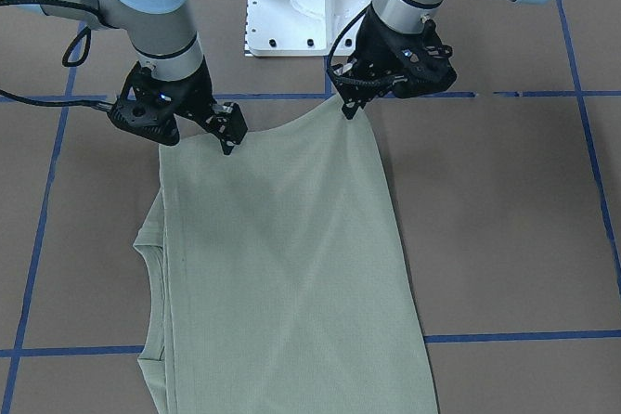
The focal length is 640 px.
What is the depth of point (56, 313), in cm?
84.0
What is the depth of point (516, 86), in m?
1.03
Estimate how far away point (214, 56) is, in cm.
102.1
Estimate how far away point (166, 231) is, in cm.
87.2
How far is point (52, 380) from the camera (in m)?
0.80
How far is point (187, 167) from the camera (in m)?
0.93
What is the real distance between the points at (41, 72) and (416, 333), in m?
0.71
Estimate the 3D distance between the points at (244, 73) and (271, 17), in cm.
11.4
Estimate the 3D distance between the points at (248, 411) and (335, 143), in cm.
38.7
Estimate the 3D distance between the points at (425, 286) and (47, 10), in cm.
54.9
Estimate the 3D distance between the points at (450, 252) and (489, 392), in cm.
20.0
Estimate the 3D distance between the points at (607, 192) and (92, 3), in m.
0.72
